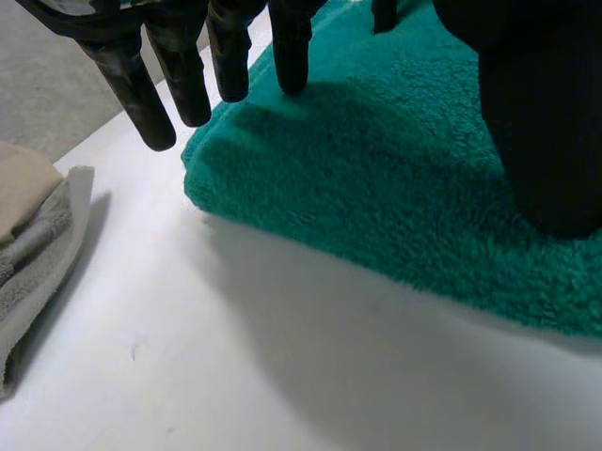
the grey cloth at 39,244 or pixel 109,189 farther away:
Pixel 109,189
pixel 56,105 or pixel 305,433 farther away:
Pixel 56,105
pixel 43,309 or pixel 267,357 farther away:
Pixel 43,309
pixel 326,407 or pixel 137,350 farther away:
Pixel 137,350
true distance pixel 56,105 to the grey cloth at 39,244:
36.7 cm
